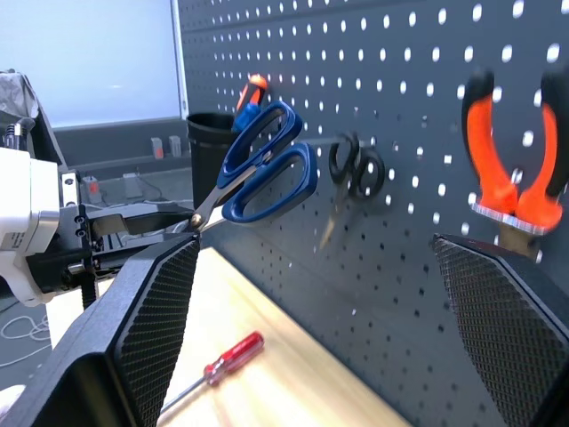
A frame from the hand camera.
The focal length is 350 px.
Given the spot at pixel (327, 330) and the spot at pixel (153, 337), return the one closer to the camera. The spot at pixel (153, 337)
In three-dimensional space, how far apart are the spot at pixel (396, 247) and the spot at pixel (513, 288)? Approx. 24.5cm
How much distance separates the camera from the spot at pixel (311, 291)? Approx. 45.8cm
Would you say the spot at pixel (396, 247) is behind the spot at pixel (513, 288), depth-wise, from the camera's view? Yes
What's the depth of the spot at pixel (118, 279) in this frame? Approx. 7.3cm
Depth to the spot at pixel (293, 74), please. Approx. 37.7cm
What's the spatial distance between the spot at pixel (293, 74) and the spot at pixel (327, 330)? Approx. 31.1cm
